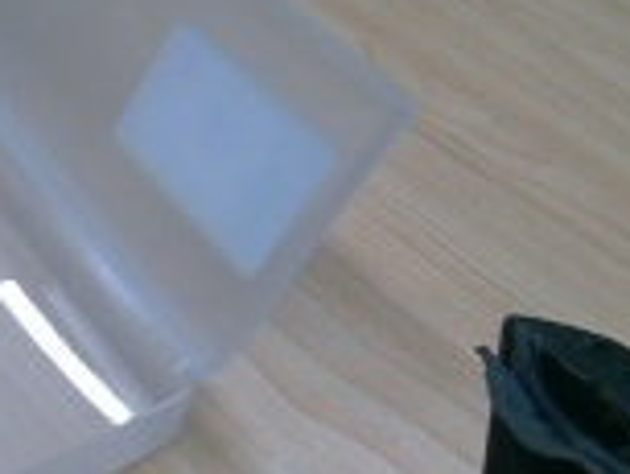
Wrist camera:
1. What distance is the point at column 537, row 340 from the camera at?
9.6 cm
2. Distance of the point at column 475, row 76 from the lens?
32.2 cm
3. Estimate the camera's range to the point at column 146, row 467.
19.2 cm
